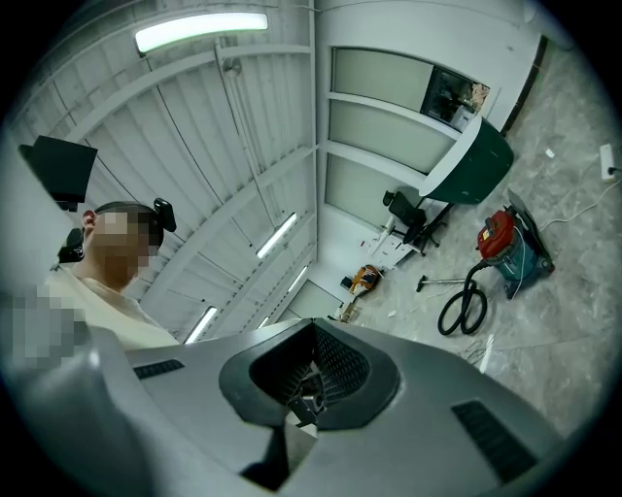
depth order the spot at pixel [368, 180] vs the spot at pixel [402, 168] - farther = the spot at pixel [368, 180]
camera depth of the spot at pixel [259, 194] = 2.31 metres
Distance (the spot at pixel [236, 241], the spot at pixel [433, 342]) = 3.02 metres
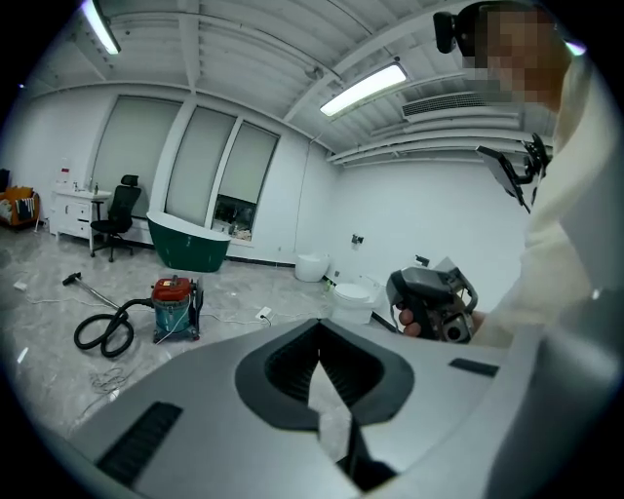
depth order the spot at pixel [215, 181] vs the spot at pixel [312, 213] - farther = the spot at pixel [312, 213]
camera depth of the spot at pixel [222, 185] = 2.28 metres
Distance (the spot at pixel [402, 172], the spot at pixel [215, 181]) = 3.04 metres
